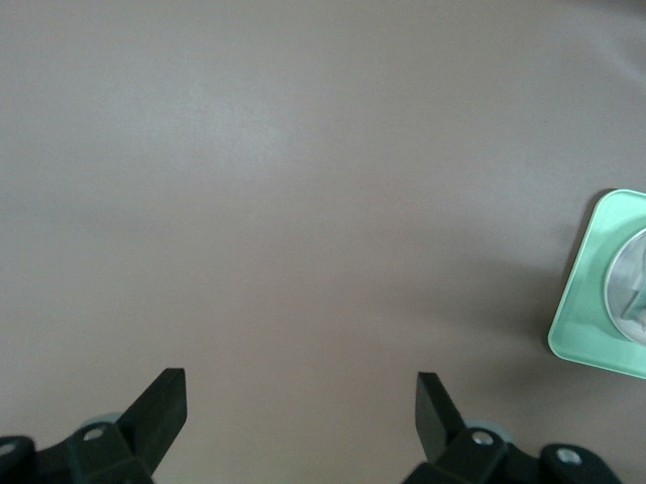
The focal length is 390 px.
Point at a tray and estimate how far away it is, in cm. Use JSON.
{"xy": [595, 313], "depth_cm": 58.5}
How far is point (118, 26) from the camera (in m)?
0.56
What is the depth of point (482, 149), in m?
0.56
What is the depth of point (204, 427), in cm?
65.3
